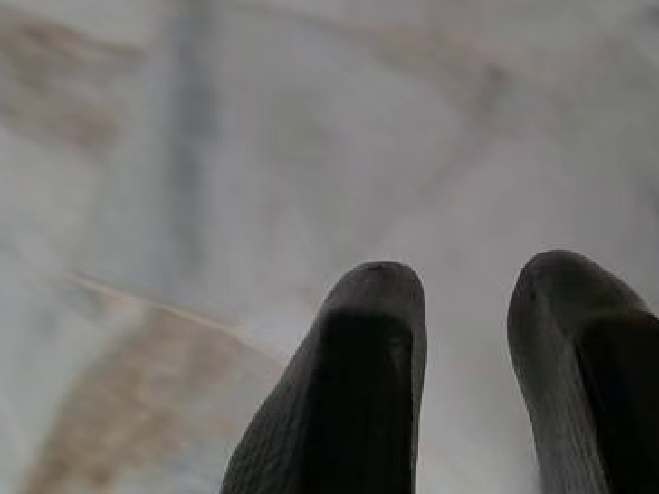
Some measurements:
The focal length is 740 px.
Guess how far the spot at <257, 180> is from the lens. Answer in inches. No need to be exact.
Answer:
It's roughly 31 inches from the lens.
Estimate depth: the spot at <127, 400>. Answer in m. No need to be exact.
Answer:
0.78 meters from the camera.
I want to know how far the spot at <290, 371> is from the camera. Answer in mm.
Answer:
Somewhere near 80 millimeters.
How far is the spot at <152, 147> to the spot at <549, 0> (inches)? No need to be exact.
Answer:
Just about 18 inches.
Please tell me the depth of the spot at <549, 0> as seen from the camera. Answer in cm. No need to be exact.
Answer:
About 78 centimeters.
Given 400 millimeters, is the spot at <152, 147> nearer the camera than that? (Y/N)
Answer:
N
